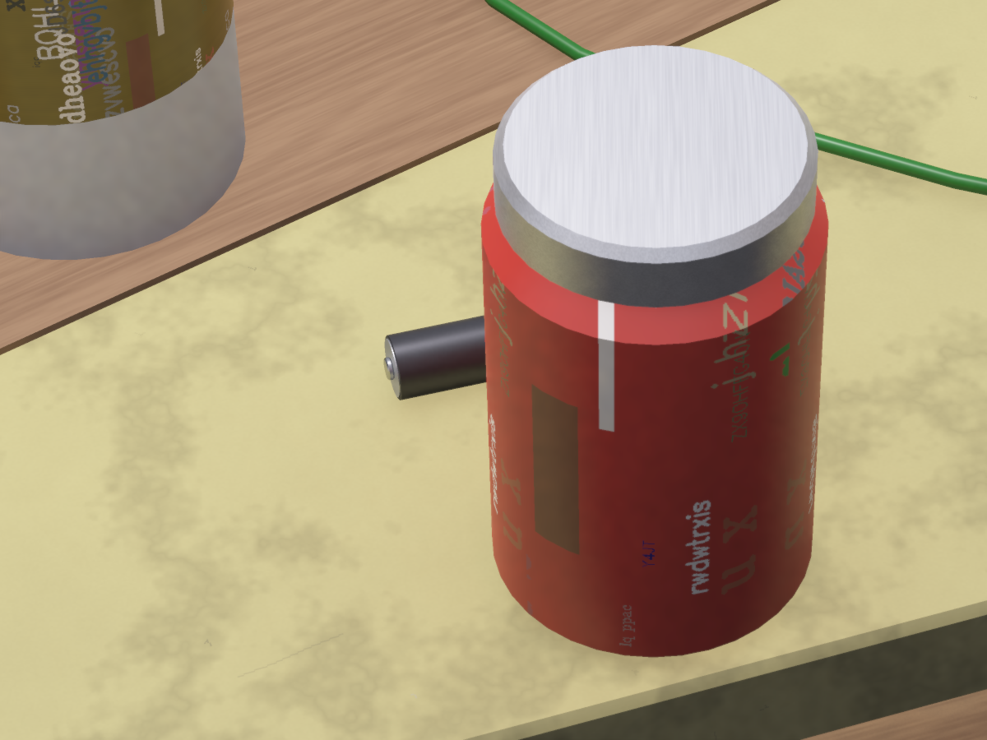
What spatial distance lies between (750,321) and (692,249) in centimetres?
2.2

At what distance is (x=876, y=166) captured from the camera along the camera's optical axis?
87.5 cm

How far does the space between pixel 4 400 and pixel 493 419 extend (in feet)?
0.43

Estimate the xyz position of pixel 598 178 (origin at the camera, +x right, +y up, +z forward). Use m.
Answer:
(0.019, 0.035, 0.709)

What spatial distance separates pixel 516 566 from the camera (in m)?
0.77

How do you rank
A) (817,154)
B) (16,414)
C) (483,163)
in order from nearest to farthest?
(817,154) < (16,414) < (483,163)

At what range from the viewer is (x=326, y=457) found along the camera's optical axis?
817 millimetres

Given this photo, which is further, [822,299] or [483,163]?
[483,163]

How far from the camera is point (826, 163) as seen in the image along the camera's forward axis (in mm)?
879

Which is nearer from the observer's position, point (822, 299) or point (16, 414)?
point (822, 299)

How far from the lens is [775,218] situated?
2.301ft

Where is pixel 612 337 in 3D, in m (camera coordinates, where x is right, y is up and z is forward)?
(0.022, 0.006, 0.707)

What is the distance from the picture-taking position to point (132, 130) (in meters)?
0.84

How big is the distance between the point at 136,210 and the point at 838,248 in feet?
0.51

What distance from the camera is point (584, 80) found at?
2.390ft

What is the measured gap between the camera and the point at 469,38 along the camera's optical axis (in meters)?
0.91

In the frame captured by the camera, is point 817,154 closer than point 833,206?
Yes

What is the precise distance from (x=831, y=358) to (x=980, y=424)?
37 millimetres

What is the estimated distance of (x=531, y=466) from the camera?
2.442ft

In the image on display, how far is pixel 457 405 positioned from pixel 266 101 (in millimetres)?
108

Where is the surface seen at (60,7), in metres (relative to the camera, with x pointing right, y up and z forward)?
(-0.091, 0.076, 0.809)

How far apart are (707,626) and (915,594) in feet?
0.16

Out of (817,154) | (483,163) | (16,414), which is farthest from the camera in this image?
(483,163)
